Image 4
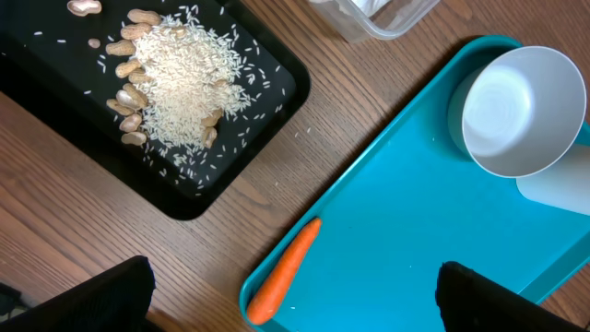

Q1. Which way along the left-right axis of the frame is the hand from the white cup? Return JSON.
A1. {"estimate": "left"}

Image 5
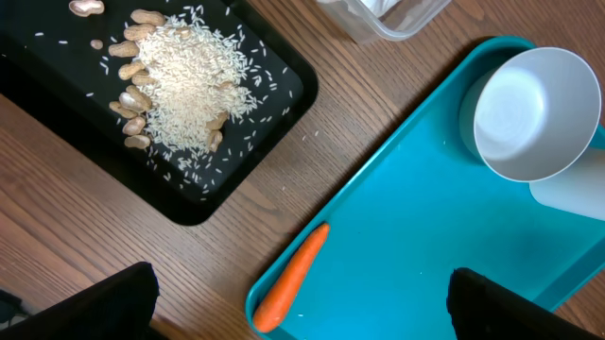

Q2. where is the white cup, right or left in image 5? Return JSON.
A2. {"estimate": "right"}

